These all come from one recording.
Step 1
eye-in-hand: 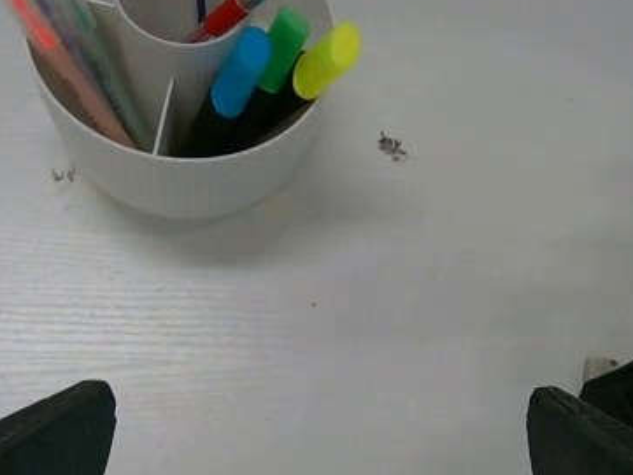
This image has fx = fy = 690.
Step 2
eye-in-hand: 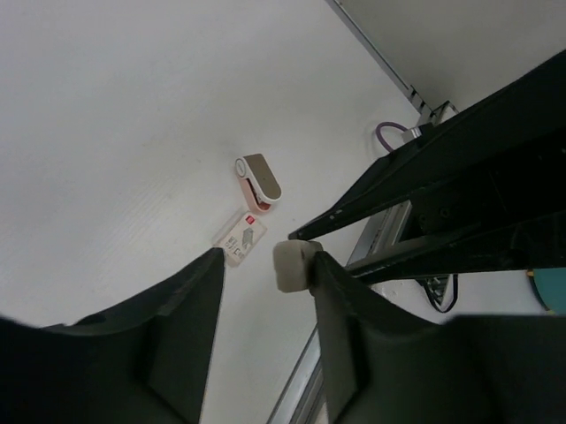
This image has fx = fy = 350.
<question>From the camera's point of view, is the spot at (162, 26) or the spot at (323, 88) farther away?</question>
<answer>The spot at (323, 88)</answer>
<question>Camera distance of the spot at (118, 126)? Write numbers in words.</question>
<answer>Thirty-four centimetres</answer>
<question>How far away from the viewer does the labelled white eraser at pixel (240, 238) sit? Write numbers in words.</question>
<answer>Thirty-six centimetres</answer>
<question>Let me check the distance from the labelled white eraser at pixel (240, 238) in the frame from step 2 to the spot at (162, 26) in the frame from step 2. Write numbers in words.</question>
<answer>Twenty-six centimetres</answer>
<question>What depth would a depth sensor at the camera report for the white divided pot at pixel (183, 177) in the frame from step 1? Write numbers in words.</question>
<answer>Thirty-three centimetres</answer>
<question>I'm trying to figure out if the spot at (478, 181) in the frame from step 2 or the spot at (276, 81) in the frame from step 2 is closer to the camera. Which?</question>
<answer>The spot at (478, 181) in the frame from step 2</answer>
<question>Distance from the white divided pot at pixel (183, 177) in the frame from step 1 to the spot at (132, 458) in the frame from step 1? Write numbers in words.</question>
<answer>Fifteen centimetres</answer>
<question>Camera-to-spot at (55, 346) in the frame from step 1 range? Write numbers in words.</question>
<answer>Thirty-seven centimetres</answer>
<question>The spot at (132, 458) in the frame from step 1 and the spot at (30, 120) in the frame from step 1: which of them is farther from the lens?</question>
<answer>The spot at (30, 120) in the frame from step 1</answer>
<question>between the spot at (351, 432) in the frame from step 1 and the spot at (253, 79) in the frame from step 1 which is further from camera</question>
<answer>The spot at (351, 432) in the frame from step 1</answer>
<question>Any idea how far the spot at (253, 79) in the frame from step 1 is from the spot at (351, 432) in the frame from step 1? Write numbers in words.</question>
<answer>Nineteen centimetres</answer>
